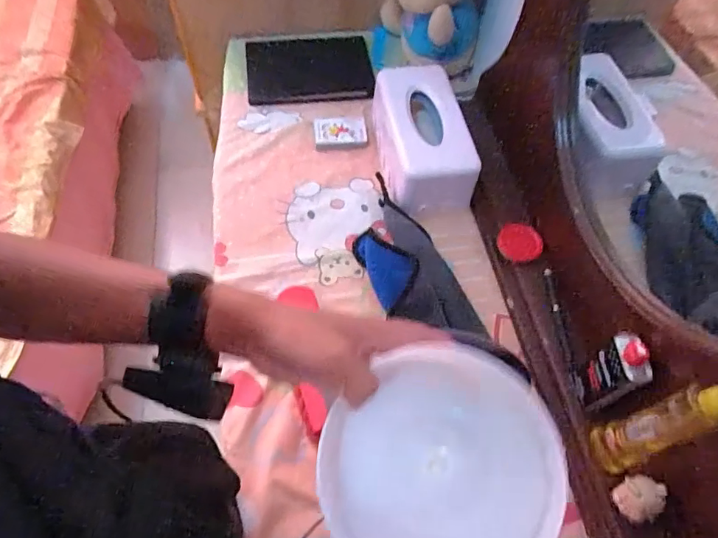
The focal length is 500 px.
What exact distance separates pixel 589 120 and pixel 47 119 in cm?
116.4

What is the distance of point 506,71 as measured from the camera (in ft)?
2.751

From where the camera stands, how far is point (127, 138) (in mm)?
2106

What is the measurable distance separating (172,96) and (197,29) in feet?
3.682

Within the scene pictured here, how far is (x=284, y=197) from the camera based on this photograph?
0.793 meters

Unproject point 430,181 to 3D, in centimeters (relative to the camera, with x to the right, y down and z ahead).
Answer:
(10.5, -12.8, 72.2)

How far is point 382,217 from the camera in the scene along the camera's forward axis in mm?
762

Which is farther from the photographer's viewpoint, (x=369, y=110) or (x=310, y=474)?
(x=369, y=110)

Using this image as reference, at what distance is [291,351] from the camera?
1.061ft

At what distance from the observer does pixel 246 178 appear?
802mm

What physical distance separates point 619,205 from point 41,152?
1216 millimetres

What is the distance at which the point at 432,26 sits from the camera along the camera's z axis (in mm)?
816

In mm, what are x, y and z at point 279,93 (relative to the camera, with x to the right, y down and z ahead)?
(-148, -328, 917)

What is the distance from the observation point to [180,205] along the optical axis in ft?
7.423

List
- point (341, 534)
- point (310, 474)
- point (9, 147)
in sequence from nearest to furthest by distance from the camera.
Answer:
point (341, 534) < point (310, 474) < point (9, 147)

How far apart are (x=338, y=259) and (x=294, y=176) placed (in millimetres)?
170

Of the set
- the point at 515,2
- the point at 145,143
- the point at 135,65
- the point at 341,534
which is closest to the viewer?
the point at 341,534

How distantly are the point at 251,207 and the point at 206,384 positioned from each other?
1.569 feet

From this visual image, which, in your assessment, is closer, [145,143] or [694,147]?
[694,147]

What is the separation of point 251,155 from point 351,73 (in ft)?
0.875

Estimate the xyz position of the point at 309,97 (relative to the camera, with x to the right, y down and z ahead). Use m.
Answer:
(-0.091, -0.315, 0.900)

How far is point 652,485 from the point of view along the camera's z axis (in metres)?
0.509

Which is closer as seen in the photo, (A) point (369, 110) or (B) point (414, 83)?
(B) point (414, 83)
